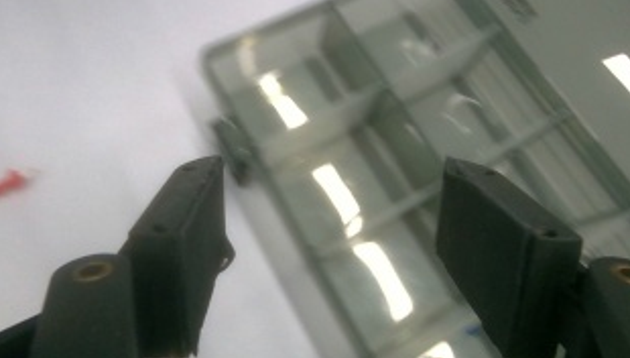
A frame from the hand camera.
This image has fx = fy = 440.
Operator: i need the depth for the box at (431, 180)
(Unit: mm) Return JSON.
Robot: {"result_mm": 196}
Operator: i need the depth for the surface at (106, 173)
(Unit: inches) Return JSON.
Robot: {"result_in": 8.1}
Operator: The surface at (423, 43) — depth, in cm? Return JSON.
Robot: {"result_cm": 24.4}
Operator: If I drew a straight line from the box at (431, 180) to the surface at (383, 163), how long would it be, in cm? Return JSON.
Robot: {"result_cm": 3.1}
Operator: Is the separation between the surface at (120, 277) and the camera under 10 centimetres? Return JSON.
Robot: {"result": true}
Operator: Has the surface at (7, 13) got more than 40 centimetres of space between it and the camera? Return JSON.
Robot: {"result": false}
